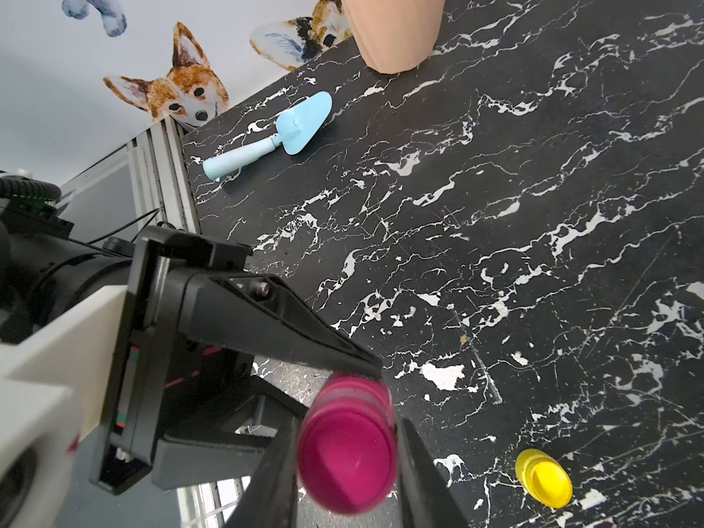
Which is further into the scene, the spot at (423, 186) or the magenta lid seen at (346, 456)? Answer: the spot at (423, 186)
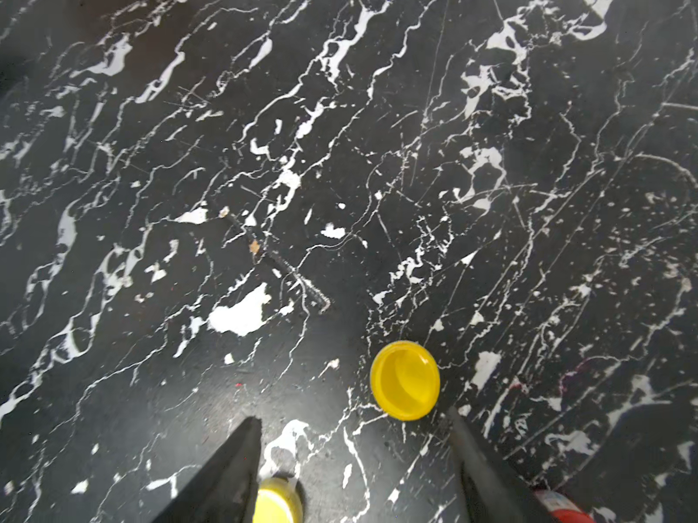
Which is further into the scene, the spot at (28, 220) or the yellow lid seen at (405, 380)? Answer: the spot at (28, 220)
